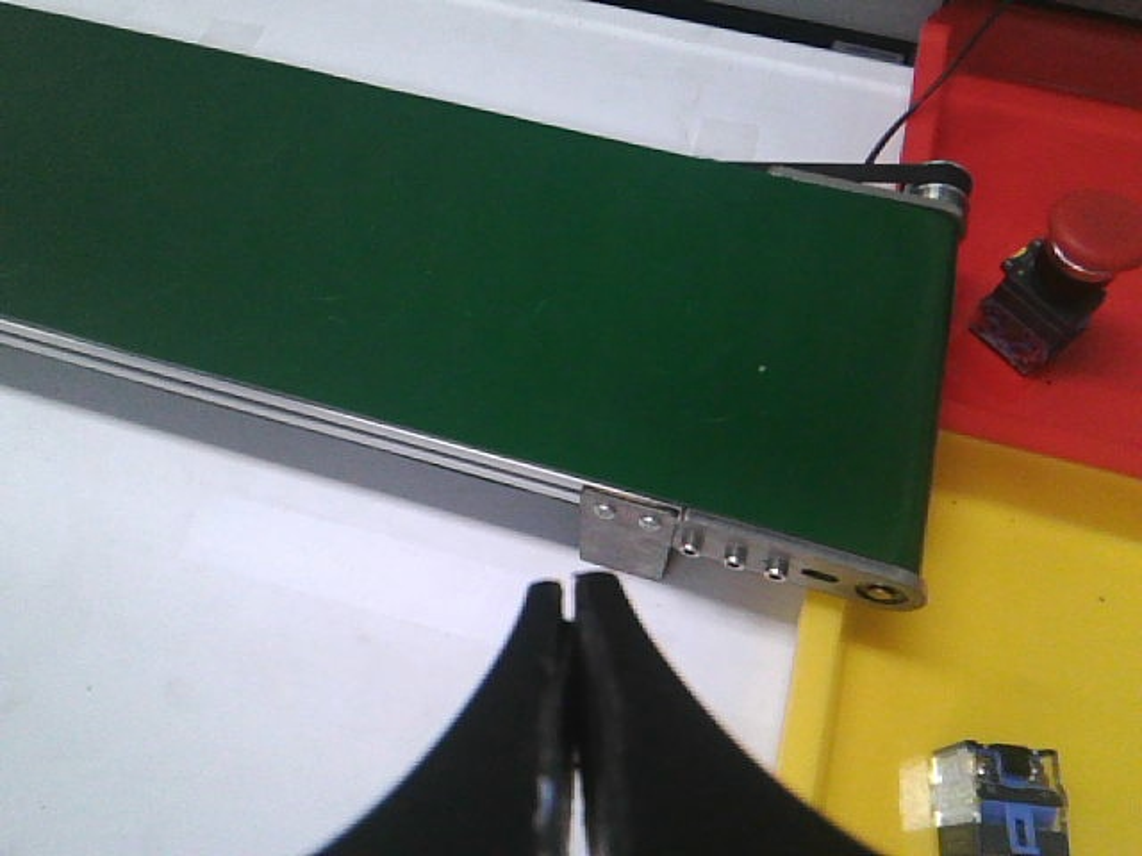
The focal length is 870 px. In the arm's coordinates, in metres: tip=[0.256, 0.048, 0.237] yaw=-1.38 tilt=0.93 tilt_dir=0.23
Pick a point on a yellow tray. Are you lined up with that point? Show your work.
Yellow tray: at (1021, 651)
Going straight down, the gripper lands at: (620, 848)
Error right in the picture ≈ 0.153 m
Error up in the picture ≈ 0.060 m
Picture right, in the arm's axes = (cos(yaw), sin(yaw)) = (cos(-1.38), sin(-1.38)) = (0.190, -0.982)
Picture up, in the arm's axes = (-sin(yaw), cos(yaw)) = (0.982, 0.190)
Move = error right * picture right + error up * picture up = 0.153 * (0.190, -0.982) + 0.060 * (0.982, 0.190) = (0.088, -0.139) m
New position = tip + move = (0.256, 0.048) + (0.088, -0.139) = (0.344, -0.091) m
Distance to move = sqrt(0.088^2 + (-0.139)^2) = 0.165 m
Lined up (within 0.02 m)? 0.165 >= 0.02, so no
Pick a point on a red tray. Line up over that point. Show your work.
Red tray: at (1041, 111)
Going straight down, the gripper lands at: (620, 848)
Error right in the picture ≈ 0.235 m
Error up in the picture ≈ 0.329 m
Picture right, in the arm's axes = (cos(yaw), sin(yaw)) = (cos(-1.38), sin(-1.38)) = (0.190, -0.982)
Picture up, in the arm's axes = (-sin(yaw), cos(yaw)) = (0.982, 0.190)
Move = error right * picture right + error up * picture up = 0.235 * (0.190, -0.982) + 0.329 * (0.982, 0.190) = (0.368, -0.168) m
New position = tip + move = (0.256, 0.048) + (0.368, -0.168) = (0.624, -0.120) m
Distance to move = sqrt(0.368^2 + (-0.168)^2) = 0.405 m
Already lined up (within 0.02 m)? 0.405 >= 0.02, so no
